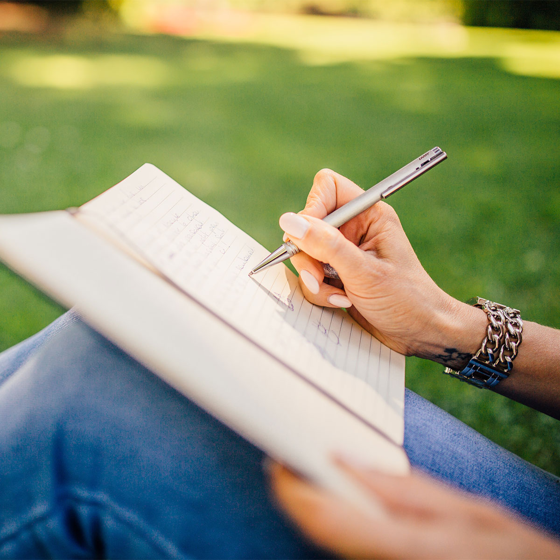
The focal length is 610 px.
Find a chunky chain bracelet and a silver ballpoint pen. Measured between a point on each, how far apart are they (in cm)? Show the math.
Chunky chain bracelet: at (493, 346), depth ≈ 33.2 cm
Silver ballpoint pen: at (363, 201), depth ≈ 34.8 cm
Difference across the image ≈ 10.6 cm
Depth difference = 34.8 − 33.2 = 1.6 cm
Distance = √(difference across the image² + depth difference²) = √(10.6² + 1.6²) = 10.7 cm
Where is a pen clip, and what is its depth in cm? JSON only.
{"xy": [417, 171], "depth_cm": 35.2}
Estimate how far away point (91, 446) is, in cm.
25.6
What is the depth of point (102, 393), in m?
0.271
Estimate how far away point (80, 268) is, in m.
0.237
